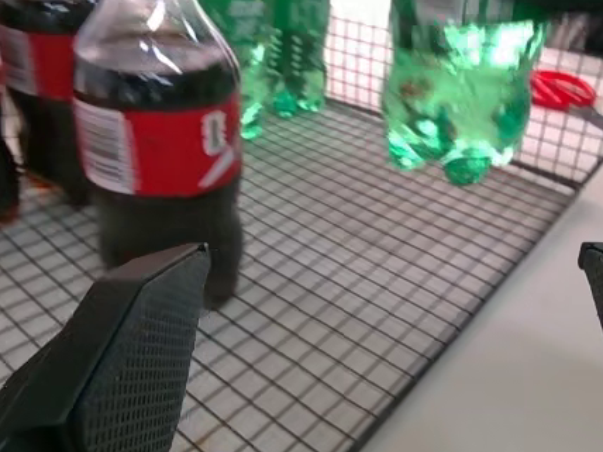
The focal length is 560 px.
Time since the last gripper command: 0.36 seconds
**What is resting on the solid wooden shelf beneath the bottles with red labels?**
The surface beneath those bottles is not solid wood but a dark wire grid.

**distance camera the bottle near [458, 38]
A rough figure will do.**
The estimated depth of the bottle near [458, 38] from the camera is 18 centimeters.

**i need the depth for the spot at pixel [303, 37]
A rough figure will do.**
From the lens, the spot at pixel [303, 37] is about 40 centimeters away.

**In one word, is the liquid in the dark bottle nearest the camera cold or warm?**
Unknown

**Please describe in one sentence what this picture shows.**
The picture shows dark-coloured bottles with red labels and green bottles on and above a black wire rack, with dark gripper fingers visible at the edges and a red-handled tool in the background.

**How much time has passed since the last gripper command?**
It has been 0.36 seconds since the last gripper command.

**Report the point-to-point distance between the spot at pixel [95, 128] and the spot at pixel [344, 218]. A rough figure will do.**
The 3D distance between the spot at pixel [95, 128] and the spot at pixel [344, 218] comes to 15 centimeters.

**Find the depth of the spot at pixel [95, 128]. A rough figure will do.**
Measured from the camera, the spot at pixel [95, 128] is 20 centimeters away.

